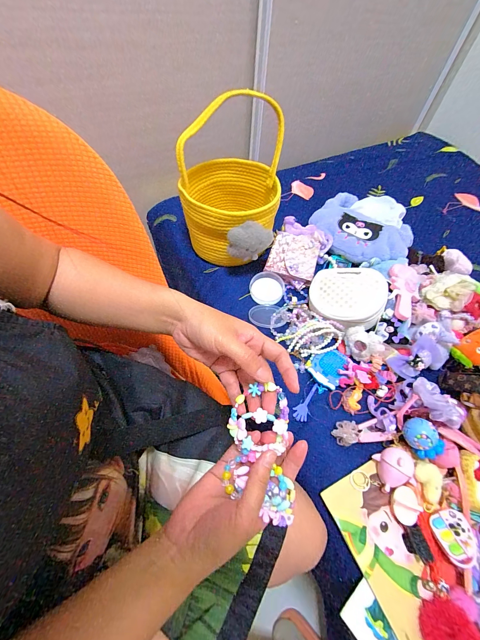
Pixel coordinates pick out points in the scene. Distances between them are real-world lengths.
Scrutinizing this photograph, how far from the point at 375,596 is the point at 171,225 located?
2.830ft

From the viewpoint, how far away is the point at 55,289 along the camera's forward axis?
314mm

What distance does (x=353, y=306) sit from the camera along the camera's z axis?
53.3 centimetres

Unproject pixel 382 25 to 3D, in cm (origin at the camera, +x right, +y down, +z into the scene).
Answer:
(39.0, -80.2, 70.4)

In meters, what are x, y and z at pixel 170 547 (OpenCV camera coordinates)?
(-0.060, 0.197, 0.244)

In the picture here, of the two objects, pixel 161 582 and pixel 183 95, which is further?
pixel 183 95

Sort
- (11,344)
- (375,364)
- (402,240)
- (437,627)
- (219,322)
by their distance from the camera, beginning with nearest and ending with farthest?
(11,344) < (219,322) < (437,627) < (375,364) < (402,240)

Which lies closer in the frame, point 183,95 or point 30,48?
point 30,48

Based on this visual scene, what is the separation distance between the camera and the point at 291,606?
743 millimetres

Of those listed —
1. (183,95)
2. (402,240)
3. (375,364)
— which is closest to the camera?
(375,364)

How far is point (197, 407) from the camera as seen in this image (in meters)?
0.414

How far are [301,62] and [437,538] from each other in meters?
1.166

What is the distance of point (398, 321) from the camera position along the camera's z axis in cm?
54.0

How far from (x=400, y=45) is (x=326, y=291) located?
797 mm

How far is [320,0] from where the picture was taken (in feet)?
2.103

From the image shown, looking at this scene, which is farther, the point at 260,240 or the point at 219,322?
the point at 260,240

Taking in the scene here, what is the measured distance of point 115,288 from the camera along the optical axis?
0.325m

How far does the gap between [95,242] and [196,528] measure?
382mm

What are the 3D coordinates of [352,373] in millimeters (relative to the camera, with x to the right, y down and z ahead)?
(217, 102, 519)

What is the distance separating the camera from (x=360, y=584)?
386 millimetres

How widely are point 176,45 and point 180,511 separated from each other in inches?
36.85

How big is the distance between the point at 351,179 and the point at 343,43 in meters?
0.355

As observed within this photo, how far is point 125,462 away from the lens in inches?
13.53
